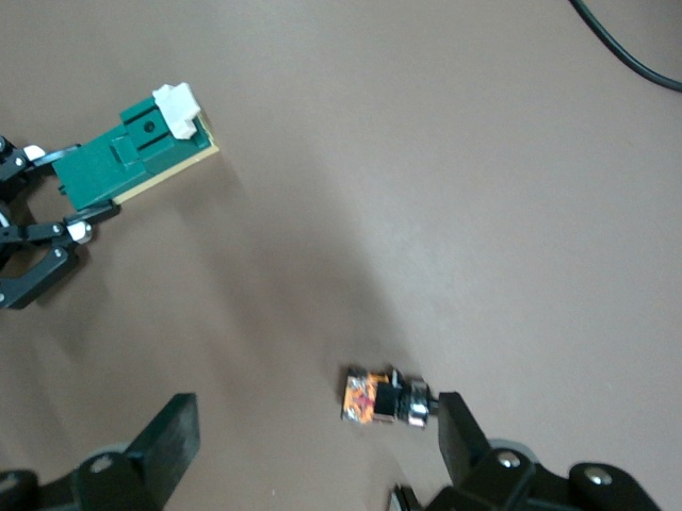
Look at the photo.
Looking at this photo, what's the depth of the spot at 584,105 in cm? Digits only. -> 33
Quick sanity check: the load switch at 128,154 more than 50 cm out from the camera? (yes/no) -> no
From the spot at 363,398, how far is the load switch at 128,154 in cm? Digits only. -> 26
